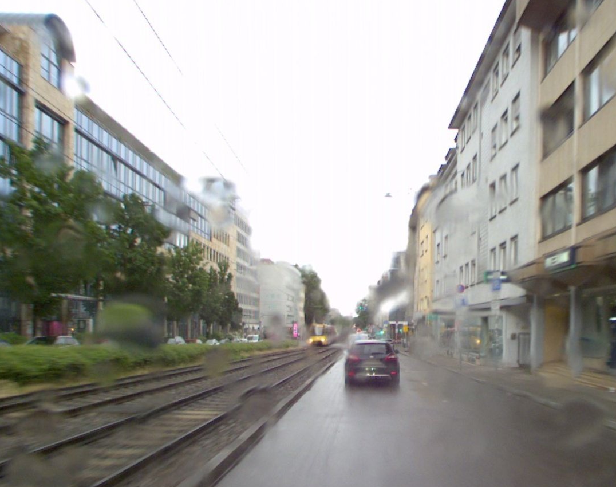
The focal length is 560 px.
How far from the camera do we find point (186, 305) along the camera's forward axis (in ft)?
172

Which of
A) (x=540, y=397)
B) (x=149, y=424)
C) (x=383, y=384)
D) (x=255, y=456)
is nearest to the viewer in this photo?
(x=255, y=456)

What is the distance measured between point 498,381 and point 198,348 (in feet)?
57.8

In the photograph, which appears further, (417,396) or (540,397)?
(417,396)

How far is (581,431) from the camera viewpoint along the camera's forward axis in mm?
8117

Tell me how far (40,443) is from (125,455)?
1500 mm

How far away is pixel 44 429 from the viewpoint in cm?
928

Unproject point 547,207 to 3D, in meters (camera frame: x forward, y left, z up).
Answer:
(20.08, -8.81, 1.26)

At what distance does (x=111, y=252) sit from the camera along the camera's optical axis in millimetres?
31976

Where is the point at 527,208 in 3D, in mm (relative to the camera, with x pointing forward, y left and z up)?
(20471, -8216, 1212)

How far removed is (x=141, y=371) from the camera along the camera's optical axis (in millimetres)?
21300

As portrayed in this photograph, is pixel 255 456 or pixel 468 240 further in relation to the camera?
pixel 468 240

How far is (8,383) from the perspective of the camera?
1371 centimetres

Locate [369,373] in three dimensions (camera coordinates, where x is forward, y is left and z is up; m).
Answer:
(16.47, -1.89, -3.96)

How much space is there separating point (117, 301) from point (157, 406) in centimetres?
2978

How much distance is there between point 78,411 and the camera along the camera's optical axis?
431 inches

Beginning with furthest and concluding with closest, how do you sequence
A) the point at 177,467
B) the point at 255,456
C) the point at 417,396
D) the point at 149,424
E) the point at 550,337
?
the point at 550,337, the point at 417,396, the point at 149,424, the point at 255,456, the point at 177,467

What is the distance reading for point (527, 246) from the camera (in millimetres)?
20213

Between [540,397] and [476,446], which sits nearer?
[476,446]

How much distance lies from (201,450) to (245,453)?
1.94 ft

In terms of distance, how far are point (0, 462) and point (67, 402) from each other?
279 inches

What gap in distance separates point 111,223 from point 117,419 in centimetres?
3313

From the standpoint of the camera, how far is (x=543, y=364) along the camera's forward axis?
19.0m
